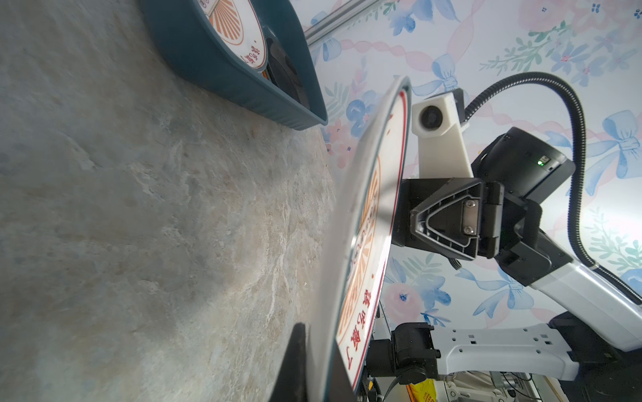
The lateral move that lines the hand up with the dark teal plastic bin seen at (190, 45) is 11 cm to the left.
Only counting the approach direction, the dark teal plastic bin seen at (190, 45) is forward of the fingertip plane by 18 cm.
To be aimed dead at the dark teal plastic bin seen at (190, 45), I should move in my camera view up.
